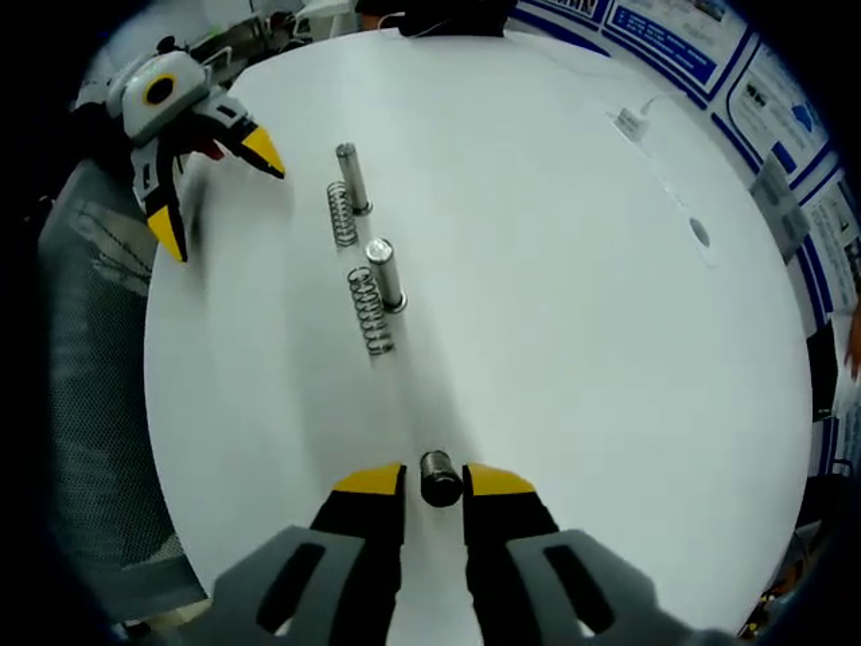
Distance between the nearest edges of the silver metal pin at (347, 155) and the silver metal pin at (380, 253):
6.4cm
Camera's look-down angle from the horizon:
73 deg
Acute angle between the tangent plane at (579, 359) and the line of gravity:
90 deg
